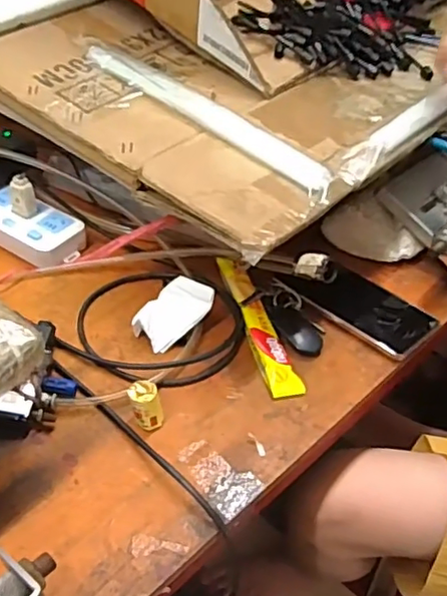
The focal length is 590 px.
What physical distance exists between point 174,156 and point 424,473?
39.0 cm

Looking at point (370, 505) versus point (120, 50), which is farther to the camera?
point (120, 50)

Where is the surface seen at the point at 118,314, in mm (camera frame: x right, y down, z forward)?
(-111, 19, 615)

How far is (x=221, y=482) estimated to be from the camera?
475mm

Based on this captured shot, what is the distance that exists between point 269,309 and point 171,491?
235 millimetres

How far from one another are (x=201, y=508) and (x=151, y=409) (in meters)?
0.10

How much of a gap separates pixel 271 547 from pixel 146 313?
1.769ft

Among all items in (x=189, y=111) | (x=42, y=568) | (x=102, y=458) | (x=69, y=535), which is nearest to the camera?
(x=42, y=568)

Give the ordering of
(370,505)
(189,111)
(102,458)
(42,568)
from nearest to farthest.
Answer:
(42,568), (102,458), (370,505), (189,111)

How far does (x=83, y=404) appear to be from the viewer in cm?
52.0

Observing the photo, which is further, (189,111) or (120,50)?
(120,50)

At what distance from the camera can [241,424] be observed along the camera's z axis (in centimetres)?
52.2

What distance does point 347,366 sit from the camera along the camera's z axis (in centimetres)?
58.8

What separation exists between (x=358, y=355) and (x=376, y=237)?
16.5cm

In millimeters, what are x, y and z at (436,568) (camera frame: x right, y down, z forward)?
(214, 275, 586)

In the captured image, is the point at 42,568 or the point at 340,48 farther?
the point at 340,48

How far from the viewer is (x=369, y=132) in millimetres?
643

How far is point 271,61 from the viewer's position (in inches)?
27.91

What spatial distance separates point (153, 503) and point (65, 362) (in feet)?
0.58

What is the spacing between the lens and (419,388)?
3.223 feet

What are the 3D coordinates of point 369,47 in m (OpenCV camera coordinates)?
(0.156, -0.269, 0.748)

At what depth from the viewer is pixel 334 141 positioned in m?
0.63

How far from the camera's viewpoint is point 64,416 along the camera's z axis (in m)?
0.51
